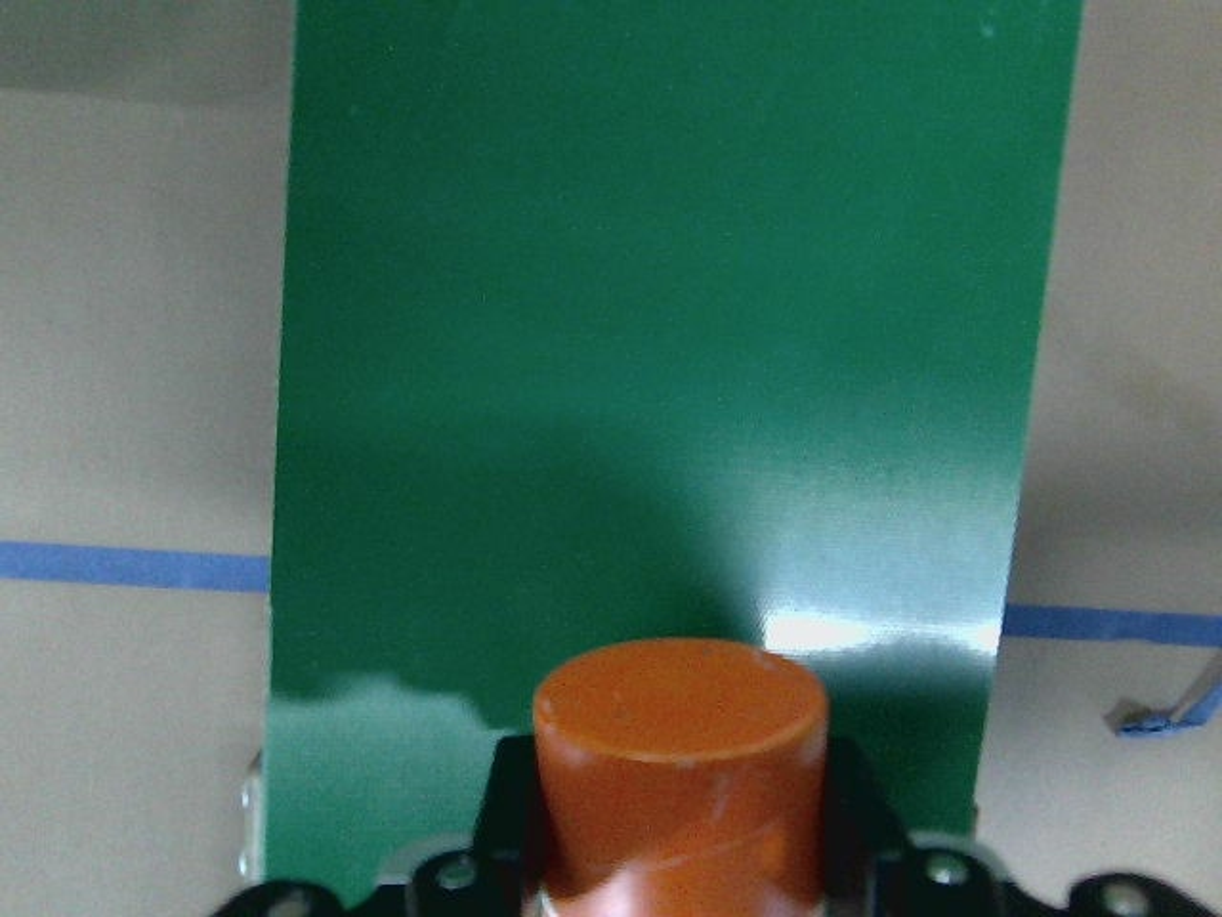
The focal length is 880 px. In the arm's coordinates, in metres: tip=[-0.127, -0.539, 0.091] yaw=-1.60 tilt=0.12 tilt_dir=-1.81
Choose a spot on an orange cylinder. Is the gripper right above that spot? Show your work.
Orange cylinder: pixel (680, 746)
Going straight down, the gripper lands at: (684, 779)
Error right in the image ≈ -0.007 m
Error up in the image ≈ 0.022 m
Image right, in the arm's axes = (cos(yaw), sin(yaw)) = (cos(-1.60), sin(-1.60)) = (-0.029, -1.000)
Image up, in the arm's axes = (-sin(yaw), cos(yaw)) = (1.000, -0.029)
Move = error right × image right + error up × image up = -0.007 × (-0.029, -1.000) + 0.022 × (1.000, -0.029) = (0.022, 0.006) m
Target = tip + move = (-0.127, -0.539) + (0.022, 0.006) = (-0.105, -0.533) m
Distance to move = √(0.022² + 0.006²) = 0.023 m
Lined up (within 0.02 m)? 0.023 ≥ 0.02, so no
